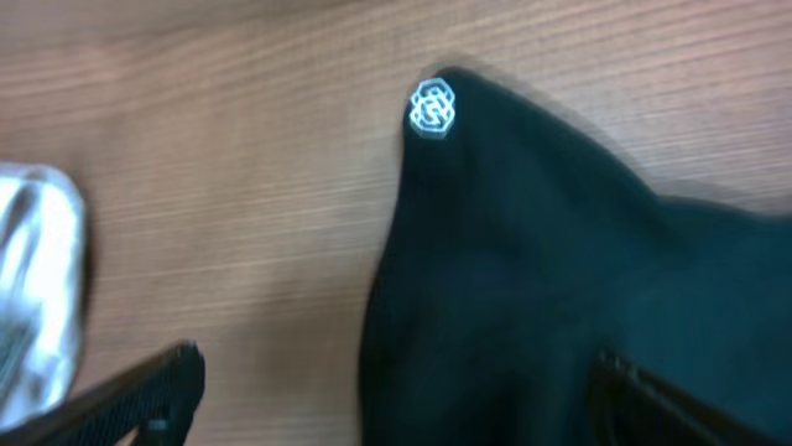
From the gripper's fingertips, which is farther away: the cloth at <42, 223> or the black garment at <548, 266>?
A. the black garment B. the cloth

B

The small white logo stays where it is. Does the black garment at <548, 266> need to move up or down in the image to get there?
A. down B. up

B

In the picture, would the small white logo be moved right or left to get to the cloth at <42, 223>?
A. right B. left

B

